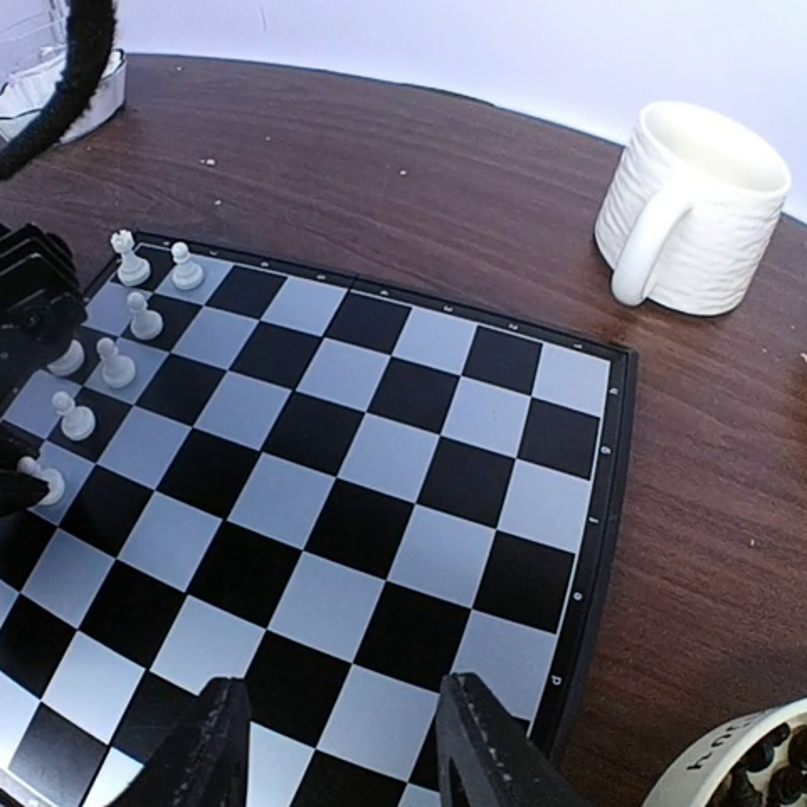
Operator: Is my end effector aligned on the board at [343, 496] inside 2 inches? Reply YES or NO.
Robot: YES
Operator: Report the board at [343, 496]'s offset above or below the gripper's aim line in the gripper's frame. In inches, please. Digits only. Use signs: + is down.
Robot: 1.3
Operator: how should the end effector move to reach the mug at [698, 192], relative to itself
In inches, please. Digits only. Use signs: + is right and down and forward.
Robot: 6.6, -3.5, 7.0
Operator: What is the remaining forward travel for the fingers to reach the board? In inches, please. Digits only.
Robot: 4.6
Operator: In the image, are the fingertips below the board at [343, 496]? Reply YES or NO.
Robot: YES
